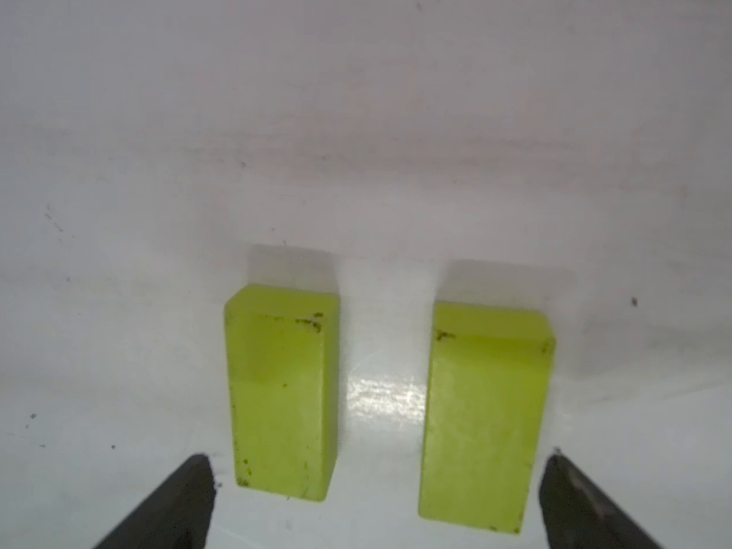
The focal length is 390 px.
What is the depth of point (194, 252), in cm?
11.9
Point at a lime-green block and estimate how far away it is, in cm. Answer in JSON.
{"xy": [281, 324], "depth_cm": 10.5}
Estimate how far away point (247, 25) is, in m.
0.097
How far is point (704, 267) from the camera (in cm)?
9.6
